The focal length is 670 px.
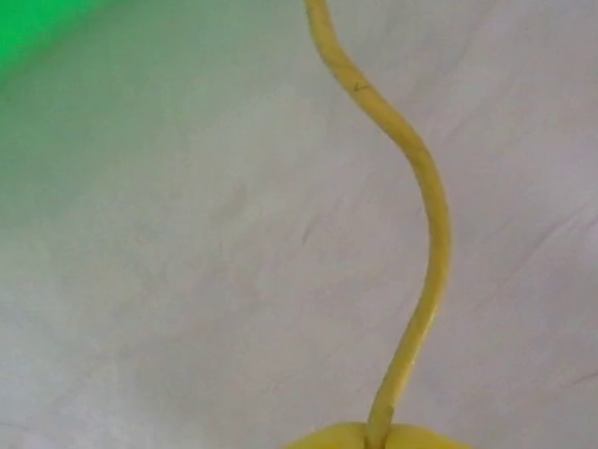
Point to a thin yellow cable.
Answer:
[439,227]

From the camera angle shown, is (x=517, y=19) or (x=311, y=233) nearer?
(x=311, y=233)

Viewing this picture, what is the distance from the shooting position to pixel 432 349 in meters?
0.290

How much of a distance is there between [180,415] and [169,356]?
0.077 feet

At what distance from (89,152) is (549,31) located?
0.769ft

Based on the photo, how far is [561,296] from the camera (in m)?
0.306

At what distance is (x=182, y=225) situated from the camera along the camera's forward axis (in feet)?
0.930

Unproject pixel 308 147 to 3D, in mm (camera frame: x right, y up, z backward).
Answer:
(5, 35, -300)

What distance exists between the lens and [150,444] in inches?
10.39

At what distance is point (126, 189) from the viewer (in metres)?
0.283

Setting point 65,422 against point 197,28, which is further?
point 197,28

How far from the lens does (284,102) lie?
0.992 ft

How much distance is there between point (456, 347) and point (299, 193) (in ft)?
0.319

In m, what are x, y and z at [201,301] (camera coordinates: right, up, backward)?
(-0.039, -0.031, -0.278)

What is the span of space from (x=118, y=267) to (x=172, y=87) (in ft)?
0.265

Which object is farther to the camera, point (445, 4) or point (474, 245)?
point (445, 4)

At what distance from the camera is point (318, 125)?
30.3 cm

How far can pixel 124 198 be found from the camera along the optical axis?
28.2 centimetres
